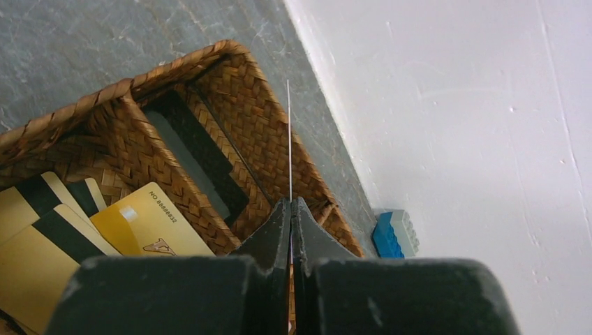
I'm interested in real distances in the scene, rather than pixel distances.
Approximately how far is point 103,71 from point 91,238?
0.117 metres

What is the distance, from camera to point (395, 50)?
36.3 centimetres

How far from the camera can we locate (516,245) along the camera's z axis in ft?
1.252

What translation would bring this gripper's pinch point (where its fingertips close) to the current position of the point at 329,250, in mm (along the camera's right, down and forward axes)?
(11, 6, -67)

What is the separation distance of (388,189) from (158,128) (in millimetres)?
337

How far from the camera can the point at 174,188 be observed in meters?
0.175

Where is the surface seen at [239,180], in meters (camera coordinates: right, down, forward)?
(-0.052, 0.011, 0.282)

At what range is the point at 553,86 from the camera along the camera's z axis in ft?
0.965

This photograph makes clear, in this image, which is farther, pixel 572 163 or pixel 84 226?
pixel 572 163

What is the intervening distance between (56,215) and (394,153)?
37.6 centimetres

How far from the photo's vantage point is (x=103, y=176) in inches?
7.95

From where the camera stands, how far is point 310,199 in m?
0.272

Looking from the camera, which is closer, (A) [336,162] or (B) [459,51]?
(B) [459,51]

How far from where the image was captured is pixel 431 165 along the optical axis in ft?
1.311

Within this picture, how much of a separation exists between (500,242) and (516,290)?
0.079 meters

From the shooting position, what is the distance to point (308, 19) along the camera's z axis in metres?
0.400

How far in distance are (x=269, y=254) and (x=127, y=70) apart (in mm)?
214

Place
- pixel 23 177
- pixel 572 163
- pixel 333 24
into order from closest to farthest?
pixel 23 177 < pixel 572 163 < pixel 333 24

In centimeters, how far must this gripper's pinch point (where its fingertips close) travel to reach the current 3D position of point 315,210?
11.2

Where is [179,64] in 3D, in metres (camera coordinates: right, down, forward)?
(-0.066, -0.059, 0.171)

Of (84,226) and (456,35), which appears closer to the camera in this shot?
(84,226)

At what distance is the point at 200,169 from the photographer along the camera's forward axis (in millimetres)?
255

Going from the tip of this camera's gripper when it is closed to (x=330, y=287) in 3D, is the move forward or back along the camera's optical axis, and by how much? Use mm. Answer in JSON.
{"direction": "back", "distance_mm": 117}

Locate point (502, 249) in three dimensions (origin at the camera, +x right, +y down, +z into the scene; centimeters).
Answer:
(27.5, 10.7, 39.4)

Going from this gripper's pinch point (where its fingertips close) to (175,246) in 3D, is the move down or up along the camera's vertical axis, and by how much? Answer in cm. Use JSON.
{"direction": "down", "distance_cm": 3.4}

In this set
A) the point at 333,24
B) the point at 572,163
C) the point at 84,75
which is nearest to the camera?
the point at 84,75
